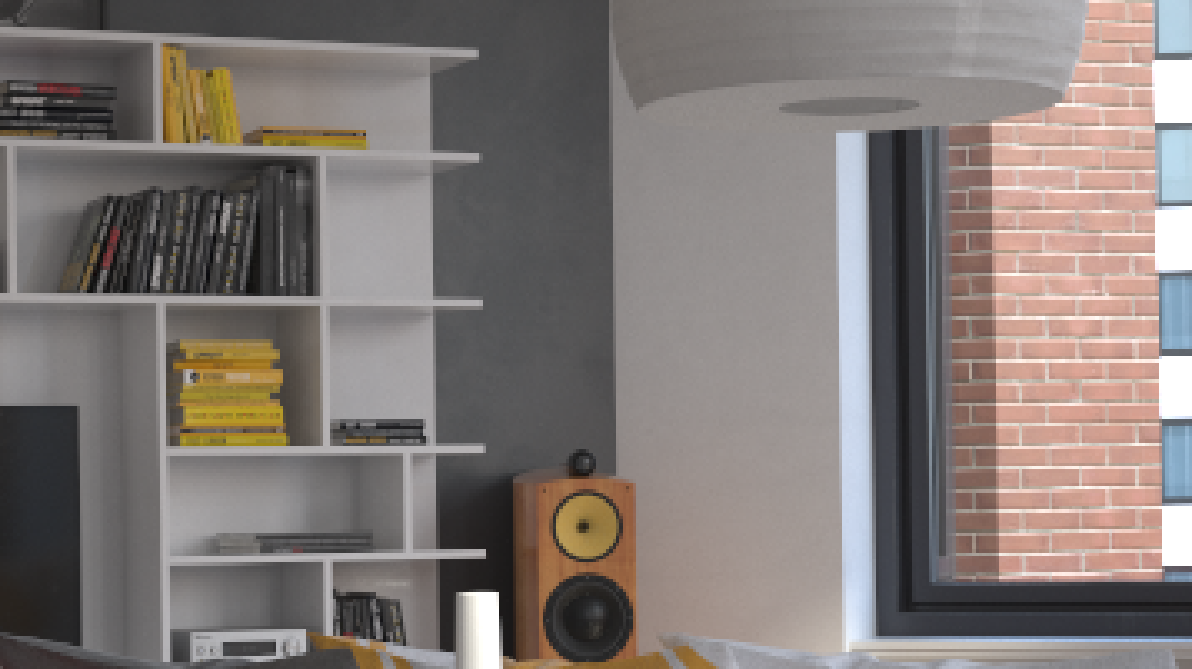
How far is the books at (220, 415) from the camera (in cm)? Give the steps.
Edges: (171, 415), (283, 415)
Physical span ≈ 26.6 cm
Span in pixels = 283 - 171 = 112 px
Focal length ≈ 2950 px
Depth = focal length · physical span / span in pixels = 2950 · 26.6 / 112 = 700.6 cm
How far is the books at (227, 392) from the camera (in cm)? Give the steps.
Edges: (176, 393), (280, 393)
Physical span ≈ 24.6 cm
Span in pixels = 280 - 176 = 104 px
Depth = focal length · physical span / span in pixels = 2950 · 24.6 / 104 = 697.8 cm
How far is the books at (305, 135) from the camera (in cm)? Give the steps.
Edges: (243, 137), (368, 137)
Physical span ≈ 30.0 cm
Span in pixels = 368 - 243 = 125 px
Depth = focal length · physical span / span in pixels = 2950 · 30.0 / 125 = 708.0 cm
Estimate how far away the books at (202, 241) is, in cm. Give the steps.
Edges: (209, 187), (196, 295)
Physical span ≈ 25.4 cm
Span in pixels = √((209 - 196)² + (295 - 187)²) = 109 px
Depth = focal length · physical span / span in pixels = 2950 · 25.4 / 109 = 687.4 cm
